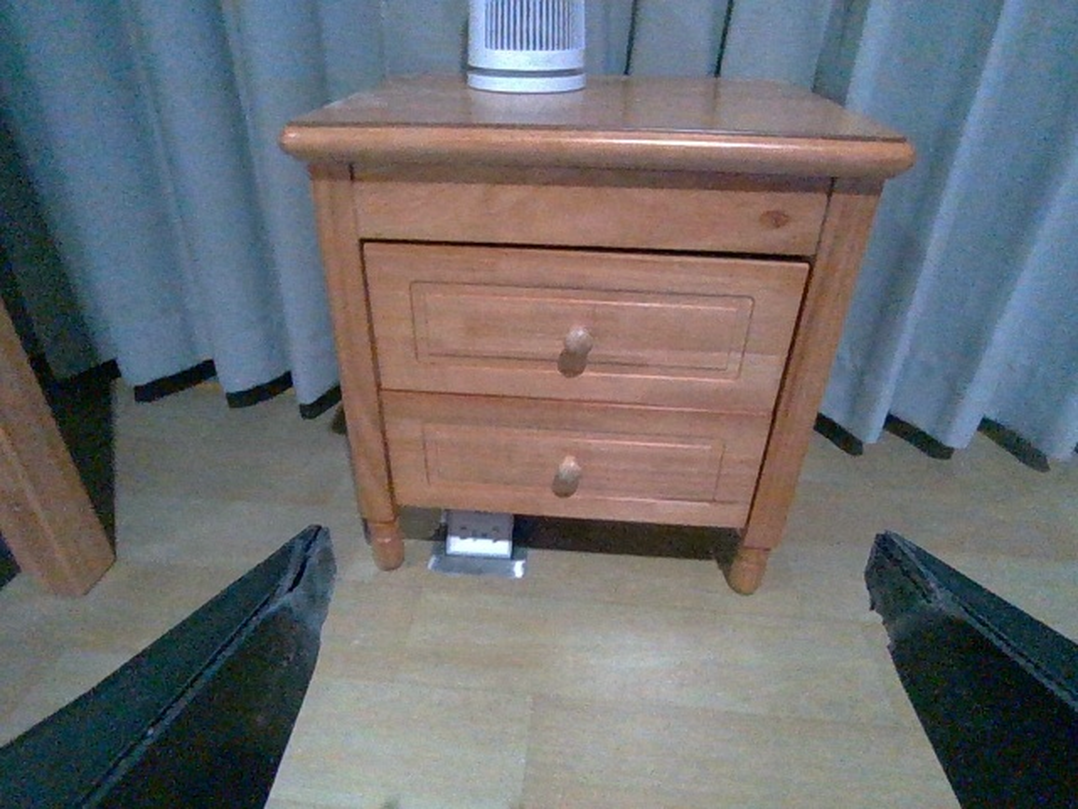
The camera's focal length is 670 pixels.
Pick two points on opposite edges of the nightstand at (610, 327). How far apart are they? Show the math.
Actual span ≈ 41.6 cm
Endpoints: (333, 309), (835, 343)
Span in pixels = √((835 - 333)² + (343 - 309)²) = 503 px
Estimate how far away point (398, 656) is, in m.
0.684
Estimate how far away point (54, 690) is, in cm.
63.6
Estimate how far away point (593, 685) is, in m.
0.662
